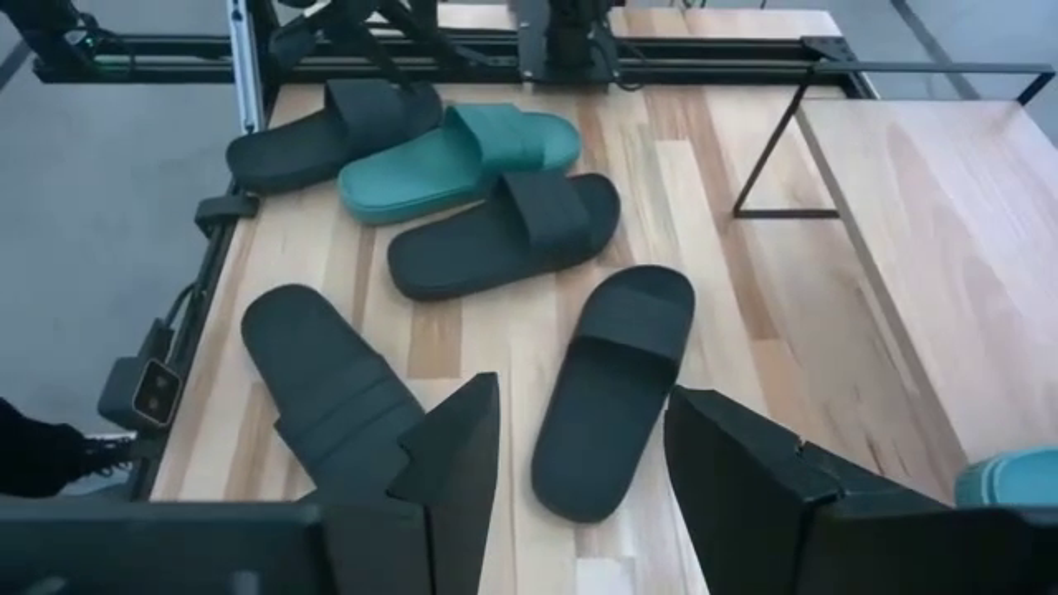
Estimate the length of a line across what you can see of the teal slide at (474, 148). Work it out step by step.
Actual size: about 25.7 cm
Edge pixels: (341, 198), (561, 117)
Size in the image = sqrt((561 - 341)^2 + (198 - 117)^2) = 234 px
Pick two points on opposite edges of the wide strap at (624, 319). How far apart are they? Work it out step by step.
Actual size: about 8.6 cm
Edge pixels: (584, 309), (686, 335)
Size in the image = sqrt((686 - 584)^2 + (335 - 309)^2) = 105 px
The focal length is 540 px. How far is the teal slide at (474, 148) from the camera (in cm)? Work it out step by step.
Depth = focal length * actual size / size in the image = 540 * 25.7 / 234 = 59.3 cm
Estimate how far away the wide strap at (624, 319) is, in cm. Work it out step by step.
Depth = focal length * actual size / size in the image = 540 * 8.6 / 105 = 44.2 cm
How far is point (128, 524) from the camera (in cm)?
3.5
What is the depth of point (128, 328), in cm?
144.1
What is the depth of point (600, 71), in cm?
66.3
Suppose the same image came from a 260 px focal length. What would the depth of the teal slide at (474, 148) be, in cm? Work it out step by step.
Depth = focal length * actual size / size in the image = 260 * 25.7 / 234 = 28.6 cm
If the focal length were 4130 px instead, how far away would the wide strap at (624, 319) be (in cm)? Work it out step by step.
Depth = focal length * actual size / size in the image = 4130 * 8.6 / 105 = 338.3 cm
